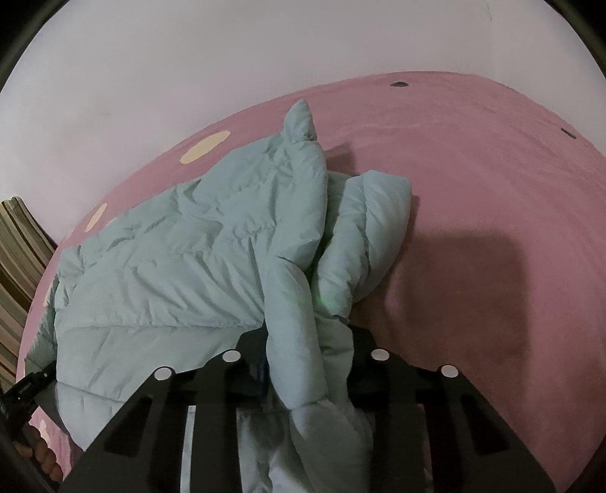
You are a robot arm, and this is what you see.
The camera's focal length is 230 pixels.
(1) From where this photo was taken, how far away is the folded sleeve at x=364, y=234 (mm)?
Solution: Somewhere near 110 millimetres.
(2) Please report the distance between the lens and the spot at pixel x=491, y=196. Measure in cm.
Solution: About 11.4 centimetres from the camera.
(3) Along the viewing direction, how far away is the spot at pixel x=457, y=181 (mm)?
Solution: I'd estimate 130 millimetres.
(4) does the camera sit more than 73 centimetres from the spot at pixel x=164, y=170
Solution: No
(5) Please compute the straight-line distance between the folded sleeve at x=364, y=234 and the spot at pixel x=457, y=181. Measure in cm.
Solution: They're about 8.8 centimetres apart.
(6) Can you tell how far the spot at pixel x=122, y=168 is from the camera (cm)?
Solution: 49.8 centimetres.
